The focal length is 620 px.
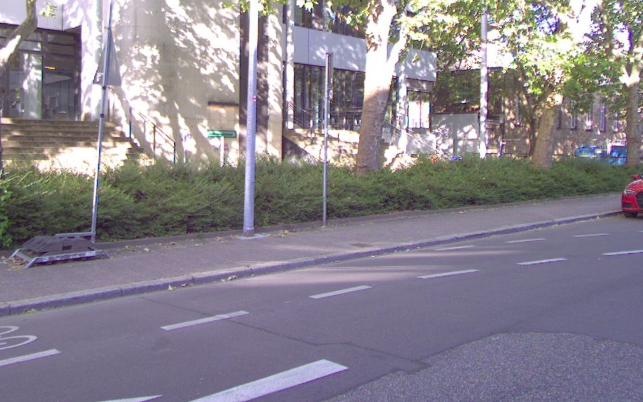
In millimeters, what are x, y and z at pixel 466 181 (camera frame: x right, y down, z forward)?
(3655, -511, 16593)

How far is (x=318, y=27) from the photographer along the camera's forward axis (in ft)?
99.5

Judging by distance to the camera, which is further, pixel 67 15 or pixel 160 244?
pixel 67 15

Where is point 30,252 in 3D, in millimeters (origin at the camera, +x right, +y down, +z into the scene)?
(-3711, 650, 7582)

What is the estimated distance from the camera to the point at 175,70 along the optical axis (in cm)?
1873

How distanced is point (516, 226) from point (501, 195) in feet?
13.1

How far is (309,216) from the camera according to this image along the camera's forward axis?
12.0m

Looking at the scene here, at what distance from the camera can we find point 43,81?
22433mm

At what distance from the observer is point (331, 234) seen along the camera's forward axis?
10958 mm

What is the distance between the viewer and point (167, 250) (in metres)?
8.80

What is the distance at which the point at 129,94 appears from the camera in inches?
720

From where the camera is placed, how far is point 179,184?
10.9m

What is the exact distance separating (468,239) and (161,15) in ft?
38.4

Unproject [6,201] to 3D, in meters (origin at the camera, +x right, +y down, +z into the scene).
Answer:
(-4.08, 0.02, 7.63)

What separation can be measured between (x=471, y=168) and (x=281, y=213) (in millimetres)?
8858

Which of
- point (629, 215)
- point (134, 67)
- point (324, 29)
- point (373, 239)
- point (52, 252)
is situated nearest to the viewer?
point (52, 252)

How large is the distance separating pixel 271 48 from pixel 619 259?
1475 cm

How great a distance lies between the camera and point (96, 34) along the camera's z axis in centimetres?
1765

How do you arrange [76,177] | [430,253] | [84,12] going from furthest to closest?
[84,12] > [430,253] > [76,177]

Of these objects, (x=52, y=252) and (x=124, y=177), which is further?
(x=124, y=177)

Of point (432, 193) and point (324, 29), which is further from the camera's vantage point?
point (324, 29)

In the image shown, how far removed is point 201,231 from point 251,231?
0.94 meters

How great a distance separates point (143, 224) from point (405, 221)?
225 inches
